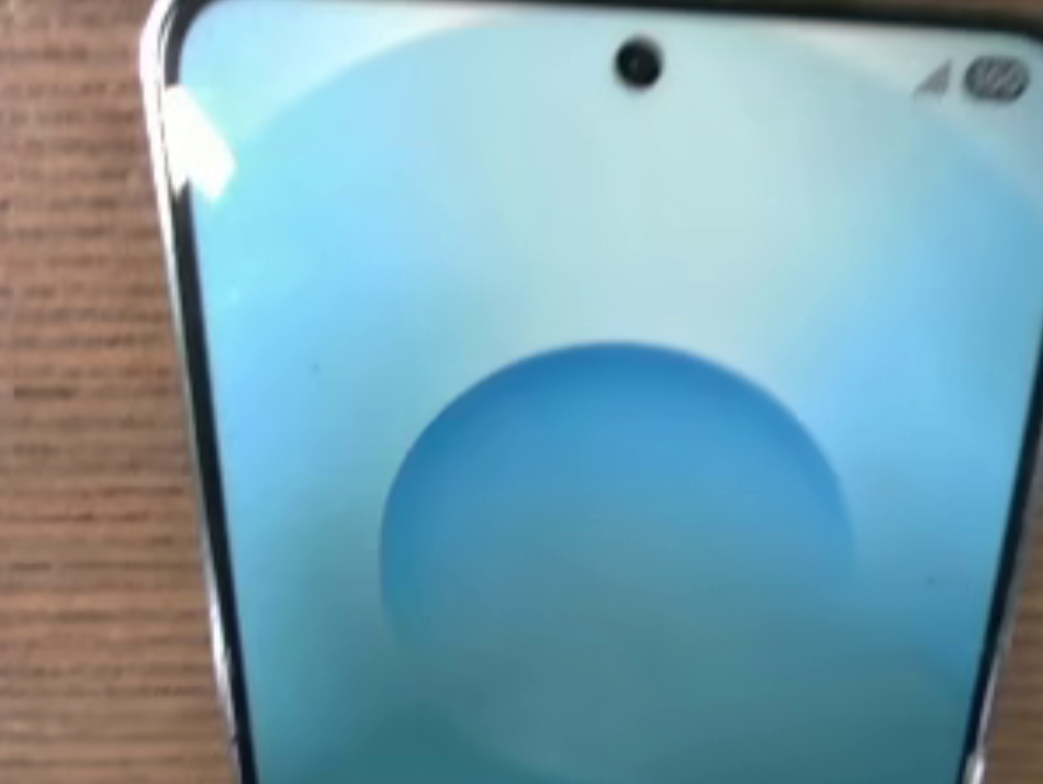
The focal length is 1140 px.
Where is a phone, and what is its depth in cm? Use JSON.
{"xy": [628, 246], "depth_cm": 9.3}
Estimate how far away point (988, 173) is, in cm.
9.4
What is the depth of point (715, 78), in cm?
8.9
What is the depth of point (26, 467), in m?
0.105
